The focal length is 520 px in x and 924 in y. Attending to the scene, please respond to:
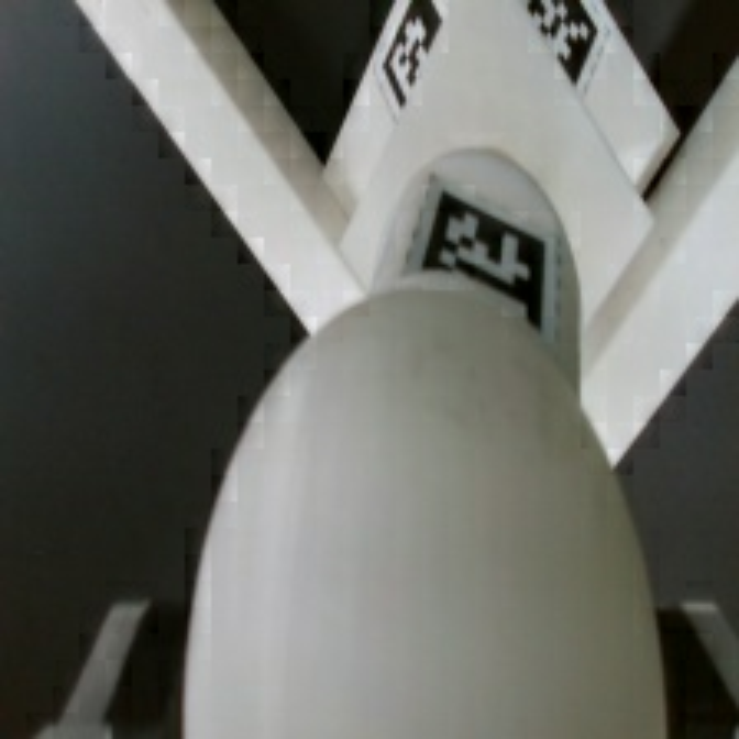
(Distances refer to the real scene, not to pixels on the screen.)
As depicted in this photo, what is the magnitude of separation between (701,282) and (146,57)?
0.180 m

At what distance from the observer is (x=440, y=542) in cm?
6.3

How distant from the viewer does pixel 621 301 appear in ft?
0.541

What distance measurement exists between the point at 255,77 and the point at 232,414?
8.8cm

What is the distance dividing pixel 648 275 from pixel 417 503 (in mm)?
127

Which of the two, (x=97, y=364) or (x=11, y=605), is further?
(x=11, y=605)

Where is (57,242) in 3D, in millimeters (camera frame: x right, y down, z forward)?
(-141, -30, 233)

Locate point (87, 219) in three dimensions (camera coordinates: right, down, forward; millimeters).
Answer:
(-125, -35, 228)

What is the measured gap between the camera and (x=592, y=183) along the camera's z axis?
0.427 ft

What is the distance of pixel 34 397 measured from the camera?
10.10 inches

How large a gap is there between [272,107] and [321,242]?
1.49 inches

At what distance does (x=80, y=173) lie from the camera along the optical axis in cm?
22.3

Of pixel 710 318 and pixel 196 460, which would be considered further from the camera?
pixel 196 460

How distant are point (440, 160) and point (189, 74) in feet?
0.295

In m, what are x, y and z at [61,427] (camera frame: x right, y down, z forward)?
(-0.155, 0.018, 0.258)

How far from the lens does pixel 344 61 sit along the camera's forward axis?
19.2 centimetres

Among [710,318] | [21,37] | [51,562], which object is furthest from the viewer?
[51,562]

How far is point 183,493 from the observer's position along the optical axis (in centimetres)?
25.4

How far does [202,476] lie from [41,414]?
85 mm

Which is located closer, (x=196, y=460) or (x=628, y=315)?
(x=628, y=315)

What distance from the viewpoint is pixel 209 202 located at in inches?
8.50

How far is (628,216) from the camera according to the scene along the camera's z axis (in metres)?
0.130

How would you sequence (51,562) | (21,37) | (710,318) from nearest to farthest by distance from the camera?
(710,318) → (21,37) → (51,562)
